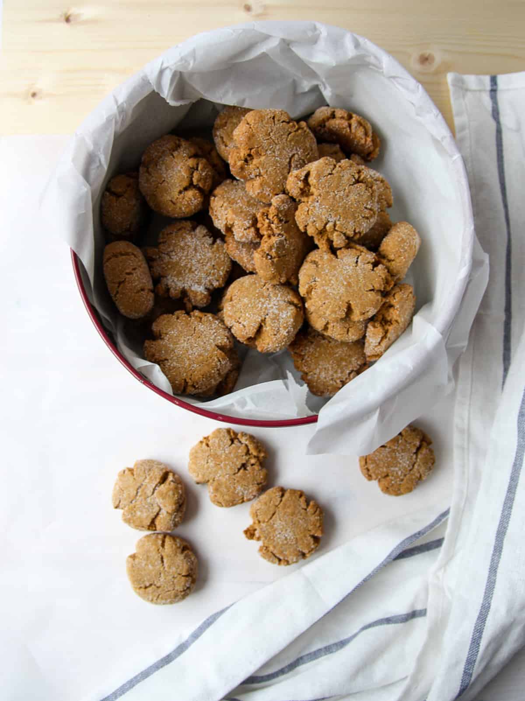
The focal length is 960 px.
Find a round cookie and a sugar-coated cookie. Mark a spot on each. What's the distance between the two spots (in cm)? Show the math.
Round cookie: pixel (194, 353), depth ≈ 55.4 cm
Sugar-coated cookie: pixel (285, 526), depth ≈ 59.3 cm
Difference in the image plane ≈ 12.0 cm
Depth difference = 59.3 − 55.4 = 3.9 cm
Straight-line distance = √(difference in the image plane² + depth difference²) = √(12.0² + 3.9²) = 12.6 cm
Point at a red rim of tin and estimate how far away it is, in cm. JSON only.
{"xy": [161, 392], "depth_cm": 52.4}
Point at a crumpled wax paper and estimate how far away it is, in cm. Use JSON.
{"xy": [402, 162], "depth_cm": 58.1}
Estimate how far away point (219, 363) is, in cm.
55.7
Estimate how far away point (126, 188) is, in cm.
56.7
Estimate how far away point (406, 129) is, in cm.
56.5
